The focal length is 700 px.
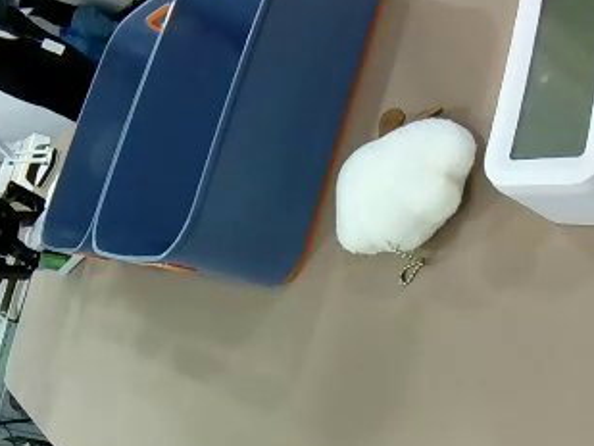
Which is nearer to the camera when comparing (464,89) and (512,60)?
(512,60)

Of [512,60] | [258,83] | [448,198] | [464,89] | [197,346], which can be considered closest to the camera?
[512,60]

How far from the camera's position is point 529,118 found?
30.3 centimetres

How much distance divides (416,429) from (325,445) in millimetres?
74

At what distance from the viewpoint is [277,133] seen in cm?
46.8

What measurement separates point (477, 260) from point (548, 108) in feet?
0.324

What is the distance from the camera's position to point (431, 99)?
439 millimetres

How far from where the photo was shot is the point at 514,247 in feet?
1.128

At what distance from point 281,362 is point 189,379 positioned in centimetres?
13.6

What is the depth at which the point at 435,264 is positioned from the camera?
1.265 feet

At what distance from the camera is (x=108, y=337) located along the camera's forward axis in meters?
0.767

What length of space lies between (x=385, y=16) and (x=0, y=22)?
1991 millimetres

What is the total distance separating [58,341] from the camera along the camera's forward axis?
936 millimetres

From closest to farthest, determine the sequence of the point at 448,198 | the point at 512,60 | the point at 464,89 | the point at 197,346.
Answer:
the point at 512,60, the point at 448,198, the point at 464,89, the point at 197,346

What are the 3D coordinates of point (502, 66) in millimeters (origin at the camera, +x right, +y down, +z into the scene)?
(121, -95, 395)

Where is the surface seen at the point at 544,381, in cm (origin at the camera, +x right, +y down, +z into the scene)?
(11.5, 7.0, 30.1)

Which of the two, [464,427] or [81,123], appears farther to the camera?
[81,123]

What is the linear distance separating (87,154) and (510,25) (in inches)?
21.15

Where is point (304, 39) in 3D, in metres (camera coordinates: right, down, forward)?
(0.006, -0.129, 0.478)

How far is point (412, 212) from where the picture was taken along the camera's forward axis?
1.193ft

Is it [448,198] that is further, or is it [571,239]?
[448,198]

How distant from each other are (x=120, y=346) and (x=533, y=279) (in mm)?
518

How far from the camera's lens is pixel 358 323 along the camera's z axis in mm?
421
